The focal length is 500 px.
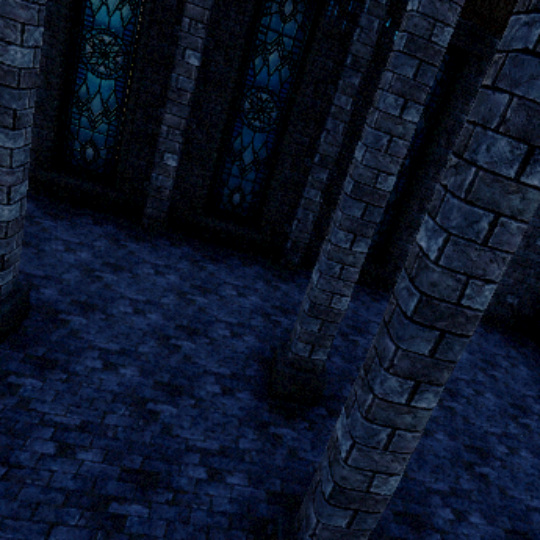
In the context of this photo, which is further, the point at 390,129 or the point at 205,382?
the point at 205,382

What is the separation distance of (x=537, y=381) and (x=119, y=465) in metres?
8.42

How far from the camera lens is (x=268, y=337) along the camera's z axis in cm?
841

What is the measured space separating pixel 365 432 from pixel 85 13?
9.66m

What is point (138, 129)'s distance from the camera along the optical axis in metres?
10.6

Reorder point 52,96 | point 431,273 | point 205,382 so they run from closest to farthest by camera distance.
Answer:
point 431,273
point 205,382
point 52,96

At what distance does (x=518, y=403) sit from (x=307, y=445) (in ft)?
15.9

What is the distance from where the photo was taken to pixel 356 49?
9.59m

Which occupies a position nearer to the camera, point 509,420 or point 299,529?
point 299,529

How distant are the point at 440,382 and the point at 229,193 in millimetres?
8599

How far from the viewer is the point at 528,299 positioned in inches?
457

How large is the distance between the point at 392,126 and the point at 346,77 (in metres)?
4.73

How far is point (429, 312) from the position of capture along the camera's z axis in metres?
3.03

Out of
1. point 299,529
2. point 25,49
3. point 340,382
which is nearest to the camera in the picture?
point 299,529

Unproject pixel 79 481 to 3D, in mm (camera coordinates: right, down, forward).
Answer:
(-1769, 2025, 4999)

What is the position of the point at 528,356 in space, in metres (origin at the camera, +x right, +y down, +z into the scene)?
(6.04, 2.01, 10.80)

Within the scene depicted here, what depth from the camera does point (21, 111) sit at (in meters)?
5.70

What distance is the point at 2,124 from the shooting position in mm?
5647

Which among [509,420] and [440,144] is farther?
[440,144]

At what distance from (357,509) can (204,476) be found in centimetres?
221

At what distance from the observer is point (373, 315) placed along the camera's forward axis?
1042 cm

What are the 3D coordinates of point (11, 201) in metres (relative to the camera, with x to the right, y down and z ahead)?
(-2.74, -0.73, 6.02)

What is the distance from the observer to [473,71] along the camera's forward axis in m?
9.89
